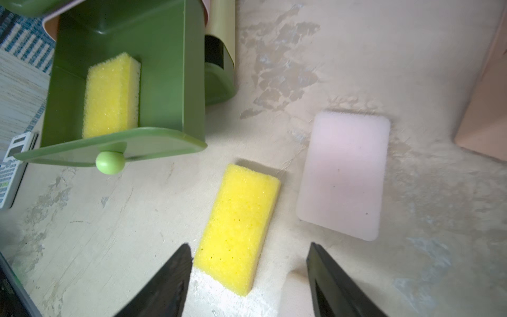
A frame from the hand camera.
The yellow sponge seen at [228, 253] within 3 inches of the fingers' ends?
=> Nope
